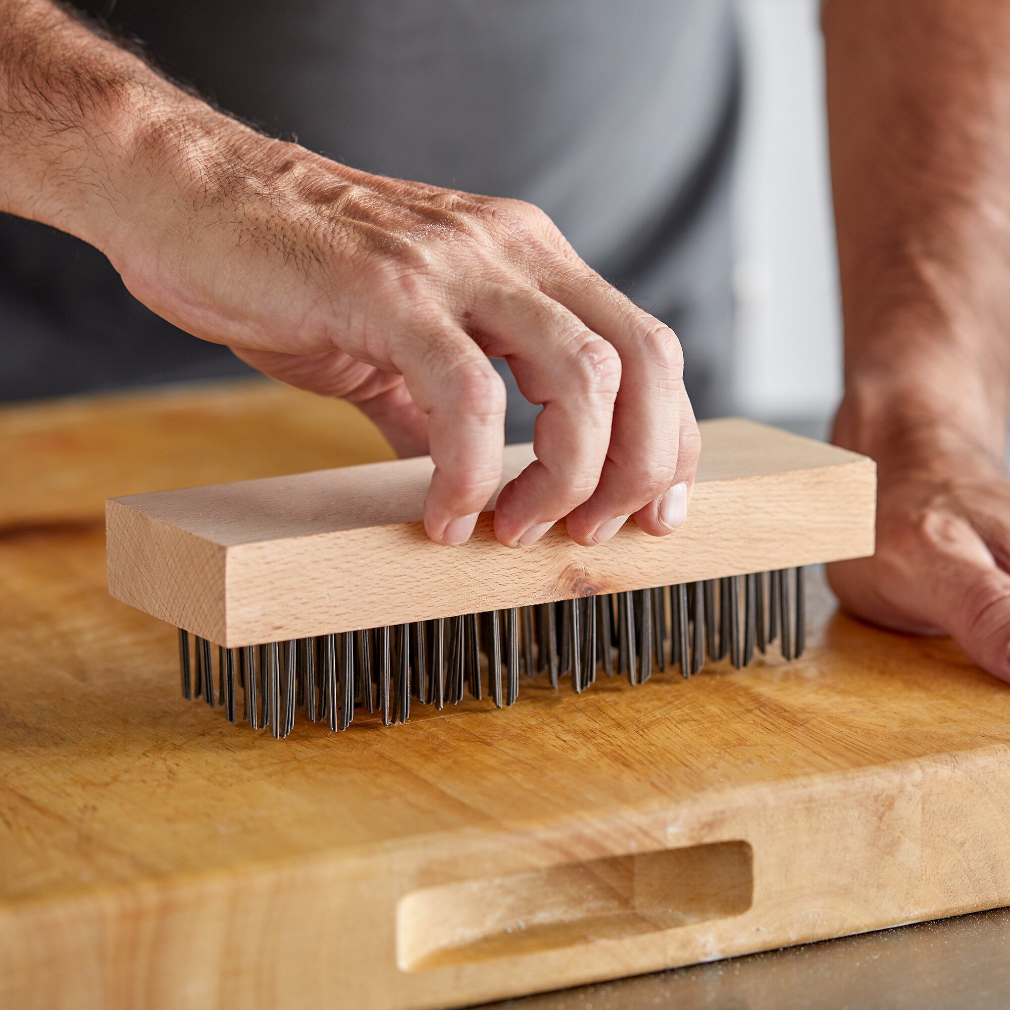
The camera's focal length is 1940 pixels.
**Question:** Need the wooden brush block @ <415, 576>'s length. (in centimeters) Don't use digits.
**Answer:** Twenty-one centimetres.

**Question:** Need the cutting board handle cutout @ <571, 905>'s length. (in centimeters) Don't use digits.
**Answer:** Nine centimetres.

**Question:** Distance of the cutting board handle cutout @ <571, 905> from the lens (centimeters)? Don't use digits.
**Answer:** Fifty-one centimetres.

**Question:** What distance is the wooden brush block @ <415, 576> from the camera at (centimeters)? Don't use digits.
**Answer:** Fifty-three centimetres.

